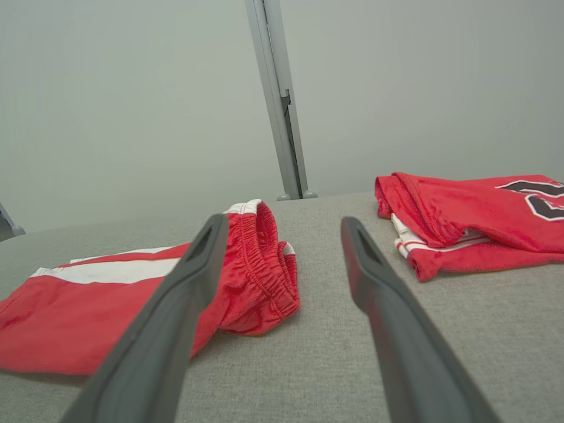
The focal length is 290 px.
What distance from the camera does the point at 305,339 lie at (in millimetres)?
226

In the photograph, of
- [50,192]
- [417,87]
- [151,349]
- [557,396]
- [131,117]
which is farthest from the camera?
[50,192]

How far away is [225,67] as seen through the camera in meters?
0.66

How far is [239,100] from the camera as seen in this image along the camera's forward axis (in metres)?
0.69

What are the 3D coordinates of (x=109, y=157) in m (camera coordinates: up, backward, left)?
(0.154, -0.823, 0.490)

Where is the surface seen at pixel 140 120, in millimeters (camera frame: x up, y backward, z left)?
(237, -751, 369)

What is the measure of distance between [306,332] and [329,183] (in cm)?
56.3

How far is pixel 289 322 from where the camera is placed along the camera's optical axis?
0.793ft

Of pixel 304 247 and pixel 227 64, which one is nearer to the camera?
pixel 304 247

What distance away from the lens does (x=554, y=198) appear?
0.983ft

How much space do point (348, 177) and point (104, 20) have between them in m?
0.68

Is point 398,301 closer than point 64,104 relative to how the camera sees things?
Yes

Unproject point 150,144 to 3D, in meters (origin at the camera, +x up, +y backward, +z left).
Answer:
(0.180, -0.781, 0.354)

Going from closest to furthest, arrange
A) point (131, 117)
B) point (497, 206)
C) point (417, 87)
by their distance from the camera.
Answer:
point (497, 206) < point (417, 87) < point (131, 117)

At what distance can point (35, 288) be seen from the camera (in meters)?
0.30

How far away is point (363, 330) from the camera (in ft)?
0.73

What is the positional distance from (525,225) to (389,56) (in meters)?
0.47

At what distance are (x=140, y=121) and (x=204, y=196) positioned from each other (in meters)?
0.25

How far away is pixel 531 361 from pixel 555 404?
0.091 ft

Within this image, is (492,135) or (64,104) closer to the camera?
(492,135)

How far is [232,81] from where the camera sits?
66.8 cm

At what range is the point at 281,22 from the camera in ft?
1.95

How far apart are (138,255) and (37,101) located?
73.3 centimetres
